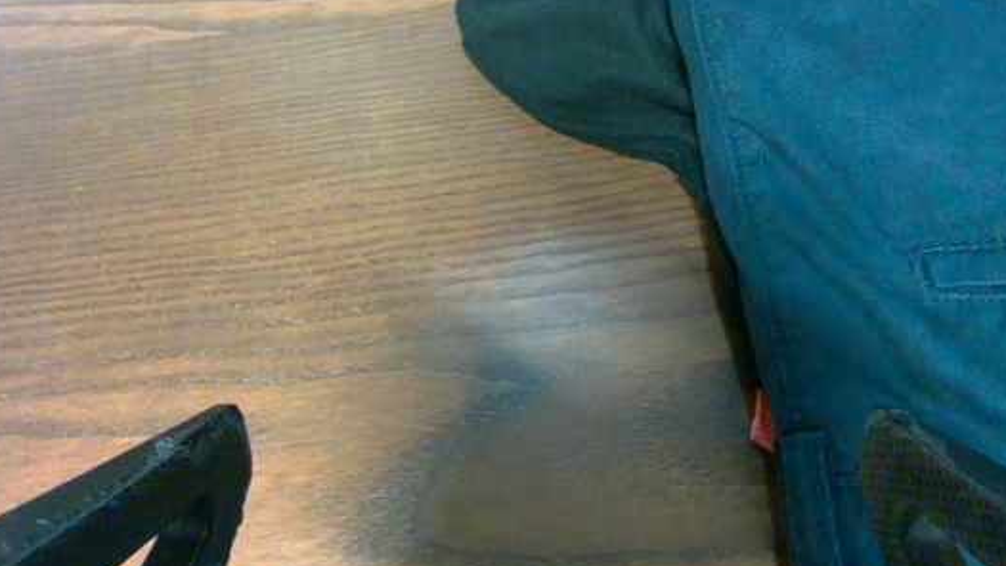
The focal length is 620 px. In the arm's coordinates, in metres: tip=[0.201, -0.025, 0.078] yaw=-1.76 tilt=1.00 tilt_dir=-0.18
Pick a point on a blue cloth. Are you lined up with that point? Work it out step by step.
Blue cloth: at (924, 29)
Going straight down, the gripper lands at: (556, 534)
Offset right in the image ≈ 0.133 m
Offset up in the image ≈ 0.159 m
Image right, in the arm's axes = (cos(yaw), sin(yaw)) = (cos(-1.76), sin(-1.76)) = (-0.188, -0.982)
Image up, in the arm's axes = (-sin(yaw), cos(yaw)) = (0.982, -0.188)
Move = offset right * image right + offset up * image up = 0.133 * (-0.188, -0.982) + 0.159 * (0.982, -0.188) = (0.131, -0.160) m
New position = tip + move = (0.201, -0.025) + (0.131, -0.160) = (0.332, -0.185) m
Distance to move = sqrt(0.131^2 + (-0.160)^2) = 0.207 m
Lined up (within 0.02 m)? 0.207 >= 0.02, so no
